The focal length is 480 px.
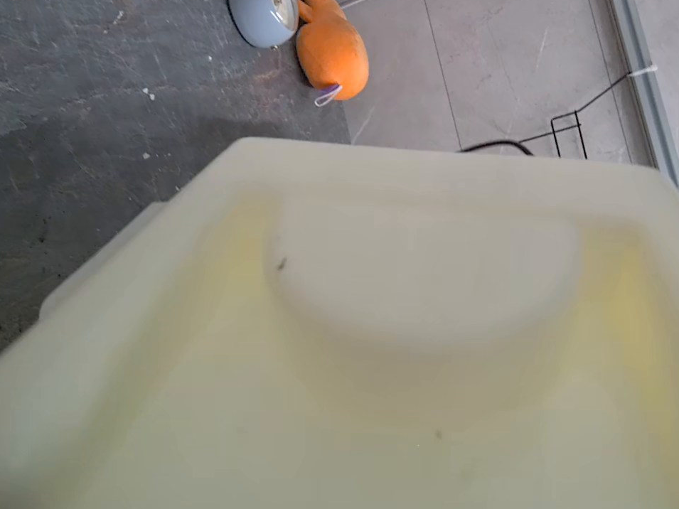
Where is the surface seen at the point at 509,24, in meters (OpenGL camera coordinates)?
(0.287, 0.363, -0.743)

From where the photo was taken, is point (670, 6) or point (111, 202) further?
point (670, 6)

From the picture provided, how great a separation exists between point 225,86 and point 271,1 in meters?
0.113

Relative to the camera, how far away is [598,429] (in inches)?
4.22

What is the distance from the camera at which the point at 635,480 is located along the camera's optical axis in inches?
3.97

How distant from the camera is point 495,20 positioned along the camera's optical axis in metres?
0.751

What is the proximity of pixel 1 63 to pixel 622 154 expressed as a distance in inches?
30.38

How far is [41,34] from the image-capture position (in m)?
0.310

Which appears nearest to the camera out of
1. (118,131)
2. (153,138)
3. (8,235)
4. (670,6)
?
(8,235)

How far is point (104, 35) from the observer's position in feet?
1.177

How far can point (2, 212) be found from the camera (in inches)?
10.91

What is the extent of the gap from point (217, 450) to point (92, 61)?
0.335 meters

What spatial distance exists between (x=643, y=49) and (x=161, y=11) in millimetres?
666

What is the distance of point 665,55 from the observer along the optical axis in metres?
0.660

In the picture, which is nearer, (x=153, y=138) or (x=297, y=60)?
(x=153, y=138)

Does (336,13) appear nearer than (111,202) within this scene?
No

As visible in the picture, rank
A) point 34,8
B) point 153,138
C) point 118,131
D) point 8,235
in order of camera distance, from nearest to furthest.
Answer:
1. point 8,235
2. point 34,8
3. point 118,131
4. point 153,138

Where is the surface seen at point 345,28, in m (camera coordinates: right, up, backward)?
(0.010, 0.308, -0.656)

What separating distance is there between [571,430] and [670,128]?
0.747m

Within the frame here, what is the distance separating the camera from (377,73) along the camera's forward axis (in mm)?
838

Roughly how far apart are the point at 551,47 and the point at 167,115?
0.623m

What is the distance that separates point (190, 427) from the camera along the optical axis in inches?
4.09

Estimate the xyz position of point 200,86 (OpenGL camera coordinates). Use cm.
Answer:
(-13.4, 15.4, -45.6)
